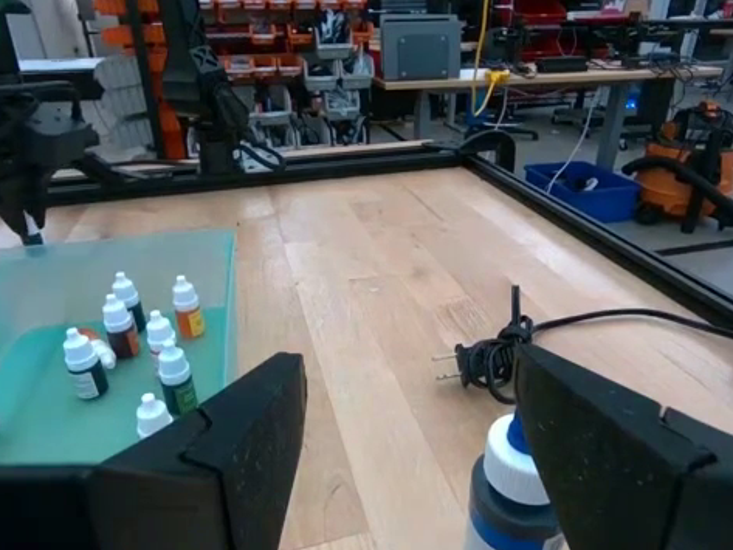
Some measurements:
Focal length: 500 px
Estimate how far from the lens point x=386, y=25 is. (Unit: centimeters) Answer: 209.0 cm
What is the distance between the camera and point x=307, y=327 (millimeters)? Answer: 389 mm
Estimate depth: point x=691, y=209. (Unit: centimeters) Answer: 232.6 cm
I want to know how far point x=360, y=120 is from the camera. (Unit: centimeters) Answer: 229.1 cm
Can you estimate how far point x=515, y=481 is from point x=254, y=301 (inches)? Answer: 12.2 in
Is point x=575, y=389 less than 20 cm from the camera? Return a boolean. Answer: true
